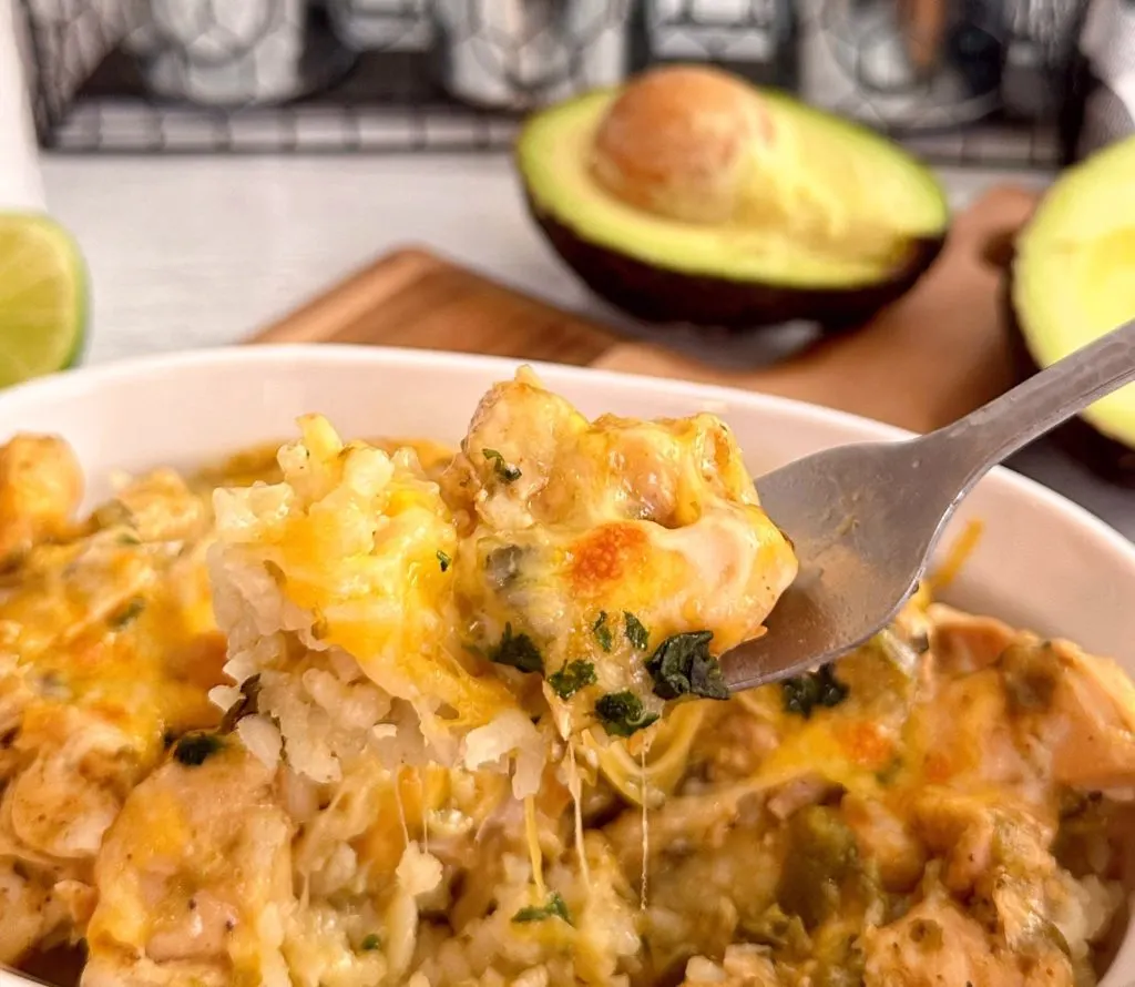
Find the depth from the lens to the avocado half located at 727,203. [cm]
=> 45.5 cm
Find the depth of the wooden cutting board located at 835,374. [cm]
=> 43.7 cm
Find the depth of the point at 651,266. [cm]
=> 44.1 cm
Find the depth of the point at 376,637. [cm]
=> 29.3 cm
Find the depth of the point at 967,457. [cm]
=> 32.7 cm
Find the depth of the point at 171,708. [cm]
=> 32.3 cm
